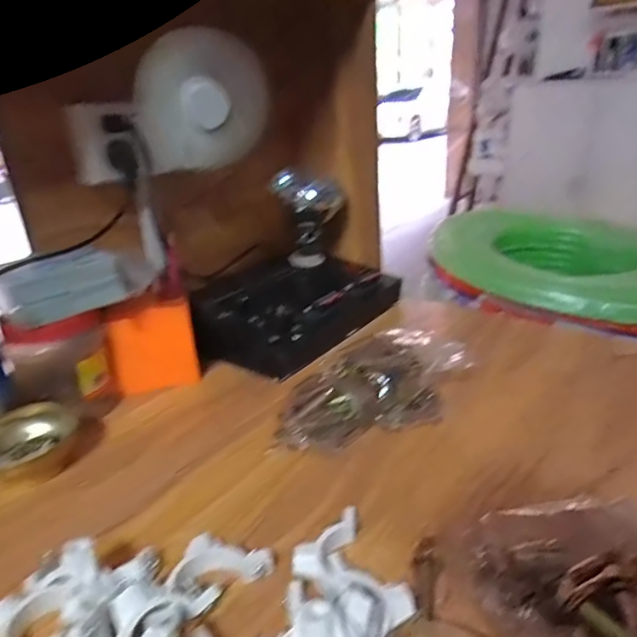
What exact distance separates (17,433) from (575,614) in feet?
1.619

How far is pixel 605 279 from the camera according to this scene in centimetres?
88.7

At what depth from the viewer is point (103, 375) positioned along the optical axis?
58.3 cm

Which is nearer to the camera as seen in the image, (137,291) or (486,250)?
(137,291)

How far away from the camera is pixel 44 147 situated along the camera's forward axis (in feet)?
1.892

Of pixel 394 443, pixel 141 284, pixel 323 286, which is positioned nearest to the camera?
pixel 394 443

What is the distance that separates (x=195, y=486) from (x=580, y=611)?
0.311 m

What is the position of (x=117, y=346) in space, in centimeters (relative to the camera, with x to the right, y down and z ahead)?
(-23.4, 3.2, 60.2)

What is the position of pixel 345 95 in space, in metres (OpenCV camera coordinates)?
(0.041, -0.339, 0.790)

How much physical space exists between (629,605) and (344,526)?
19.0cm

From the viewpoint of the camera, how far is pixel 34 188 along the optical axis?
0.569 m

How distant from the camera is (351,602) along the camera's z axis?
300 millimetres

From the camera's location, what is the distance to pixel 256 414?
543 millimetres

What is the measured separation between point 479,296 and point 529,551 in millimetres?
587

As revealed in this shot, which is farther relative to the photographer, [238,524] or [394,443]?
[394,443]

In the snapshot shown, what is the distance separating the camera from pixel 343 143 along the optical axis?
32.63 inches

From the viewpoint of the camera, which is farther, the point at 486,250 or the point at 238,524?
the point at 486,250

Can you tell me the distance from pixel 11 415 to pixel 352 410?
13.28 inches

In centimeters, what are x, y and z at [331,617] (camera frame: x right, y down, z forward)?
(0.7, 16.3, 28.3)

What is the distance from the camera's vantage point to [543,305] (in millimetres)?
813

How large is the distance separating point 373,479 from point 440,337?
42.0 centimetres

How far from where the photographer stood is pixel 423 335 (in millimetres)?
598

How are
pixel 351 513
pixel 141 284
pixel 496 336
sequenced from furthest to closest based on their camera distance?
pixel 496 336 > pixel 141 284 > pixel 351 513
